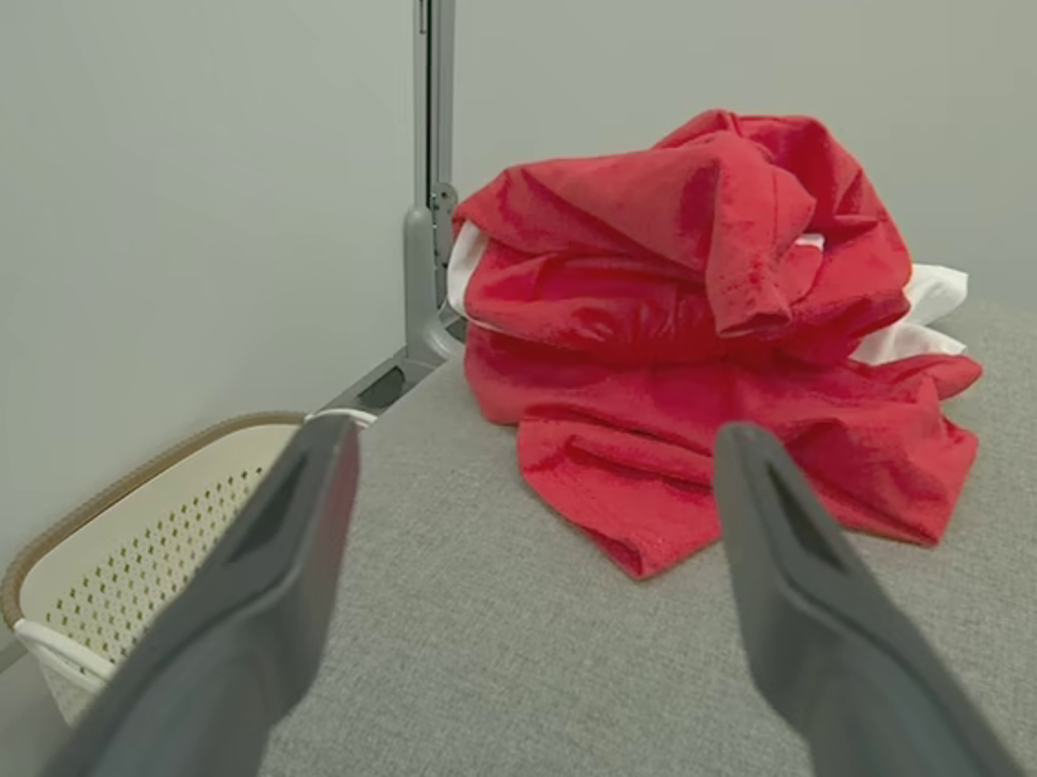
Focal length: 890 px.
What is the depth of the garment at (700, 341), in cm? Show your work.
Real span ≈ 19.8 cm
Endpoints: (465, 368), (905, 318)
Span in pixels = sqrt((905 - 465)^2 + (368 - 318)^2) = 443 px
Depth = focal length * real span / span in pixels = 890 * 19.8 / 443 = 39.8 cm
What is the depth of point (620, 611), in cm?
31.4
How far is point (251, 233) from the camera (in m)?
0.761
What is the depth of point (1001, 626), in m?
0.307
